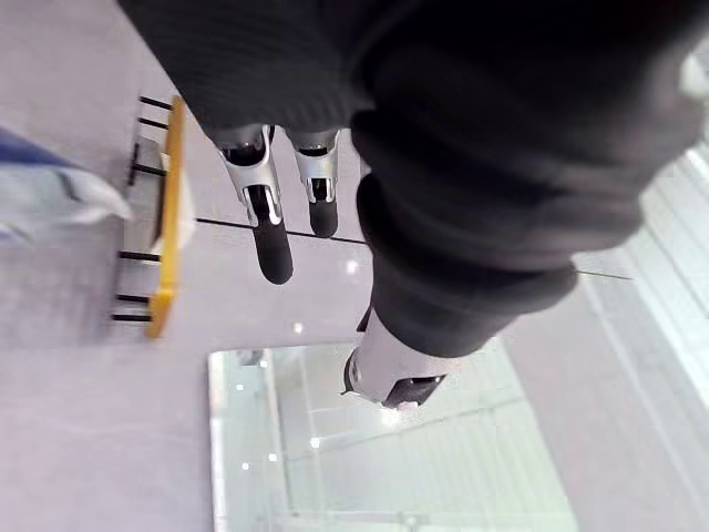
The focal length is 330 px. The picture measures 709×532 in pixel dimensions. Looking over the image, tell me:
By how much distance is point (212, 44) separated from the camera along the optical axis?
0.069 m

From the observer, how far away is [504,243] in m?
0.071

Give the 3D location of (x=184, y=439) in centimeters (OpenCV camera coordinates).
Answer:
(-18.5, 16.9, 34.9)

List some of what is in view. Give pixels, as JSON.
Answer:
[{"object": "tube", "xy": [43, 193]}]

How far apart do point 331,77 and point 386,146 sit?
0.074ft

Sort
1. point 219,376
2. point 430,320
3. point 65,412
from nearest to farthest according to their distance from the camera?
point 430,320 → point 65,412 → point 219,376

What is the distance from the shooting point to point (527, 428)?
631mm

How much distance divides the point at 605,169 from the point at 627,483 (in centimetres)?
84.5

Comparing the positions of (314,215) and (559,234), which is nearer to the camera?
(559,234)

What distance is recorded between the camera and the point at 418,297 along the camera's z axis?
106mm

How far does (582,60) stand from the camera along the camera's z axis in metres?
0.044

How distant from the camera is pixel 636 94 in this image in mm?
45

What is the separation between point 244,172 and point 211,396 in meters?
0.319

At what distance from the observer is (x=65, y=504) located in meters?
0.280

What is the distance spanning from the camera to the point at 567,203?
0.062m

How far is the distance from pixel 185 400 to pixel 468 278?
382 mm

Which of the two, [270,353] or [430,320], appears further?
[270,353]

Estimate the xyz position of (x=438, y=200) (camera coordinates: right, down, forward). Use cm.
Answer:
(1.5, -1.5, 6.7)
